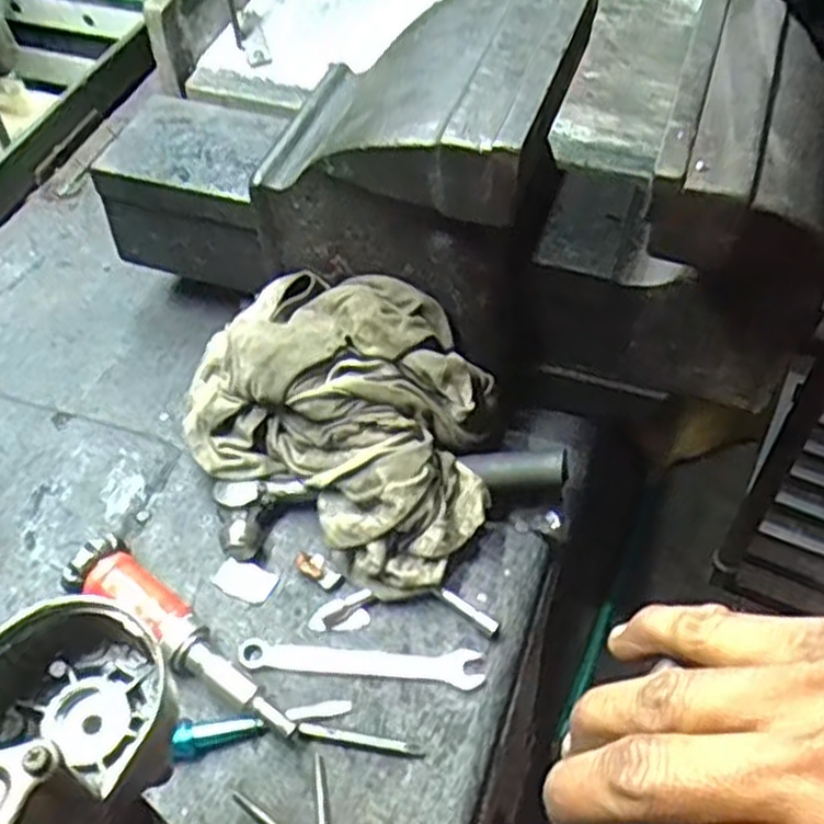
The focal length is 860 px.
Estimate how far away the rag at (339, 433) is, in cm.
59.3
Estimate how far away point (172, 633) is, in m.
0.524
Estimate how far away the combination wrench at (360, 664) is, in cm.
55.1
